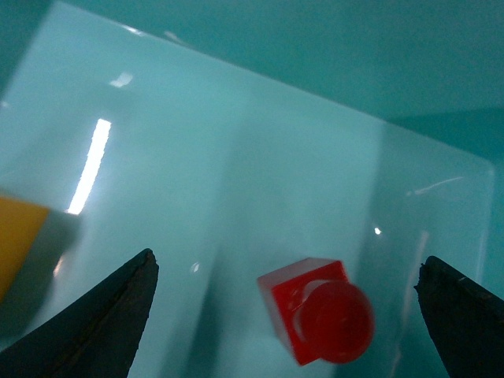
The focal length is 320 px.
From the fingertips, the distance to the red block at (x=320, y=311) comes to 1.7 centimeters.
